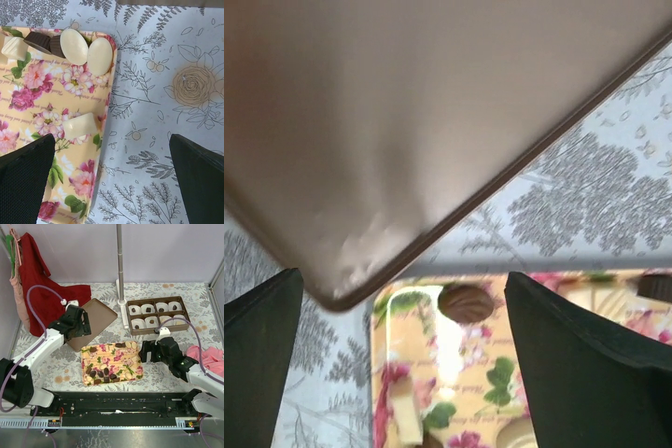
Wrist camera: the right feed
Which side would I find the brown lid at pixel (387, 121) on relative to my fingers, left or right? Left
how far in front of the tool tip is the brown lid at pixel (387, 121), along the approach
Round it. 13 centimetres
